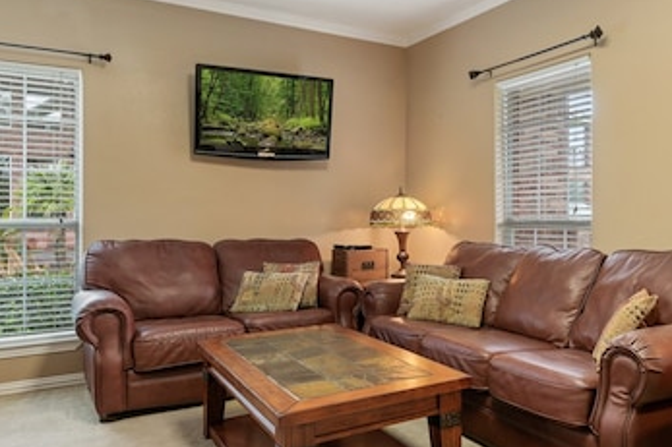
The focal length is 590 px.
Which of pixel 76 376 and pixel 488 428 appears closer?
pixel 488 428

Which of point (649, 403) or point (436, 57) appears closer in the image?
point (649, 403)

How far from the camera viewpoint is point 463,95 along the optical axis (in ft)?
14.7

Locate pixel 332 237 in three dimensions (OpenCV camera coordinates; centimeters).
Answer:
(0, 11, 506)

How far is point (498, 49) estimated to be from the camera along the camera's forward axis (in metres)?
4.09

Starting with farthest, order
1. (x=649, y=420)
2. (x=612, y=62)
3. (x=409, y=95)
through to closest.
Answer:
(x=409, y=95)
(x=612, y=62)
(x=649, y=420)

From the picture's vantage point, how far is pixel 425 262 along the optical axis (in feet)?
16.2

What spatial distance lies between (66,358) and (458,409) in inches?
117

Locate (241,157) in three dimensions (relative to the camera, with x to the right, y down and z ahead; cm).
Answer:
(-69, -51, 473)

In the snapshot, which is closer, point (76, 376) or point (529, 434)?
point (529, 434)

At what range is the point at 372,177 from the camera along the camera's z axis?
520 centimetres

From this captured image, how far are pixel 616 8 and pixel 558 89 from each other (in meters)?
0.64

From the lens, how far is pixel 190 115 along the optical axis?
4.59 m

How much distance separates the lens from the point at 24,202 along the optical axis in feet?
13.9

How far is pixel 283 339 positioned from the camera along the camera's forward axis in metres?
3.08

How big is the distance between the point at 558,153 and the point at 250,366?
7.56ft

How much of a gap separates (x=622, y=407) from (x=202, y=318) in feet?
8.79

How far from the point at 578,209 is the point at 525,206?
0.49 metres

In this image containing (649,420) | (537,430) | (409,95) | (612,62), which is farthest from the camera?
(409,95)

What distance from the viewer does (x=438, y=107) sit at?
4.82 metres

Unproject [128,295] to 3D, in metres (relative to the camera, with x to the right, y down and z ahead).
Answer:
(-1.25, 0.45, 4.02)

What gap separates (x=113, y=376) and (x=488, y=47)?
10.5ft

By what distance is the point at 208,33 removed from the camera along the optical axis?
4641 mm
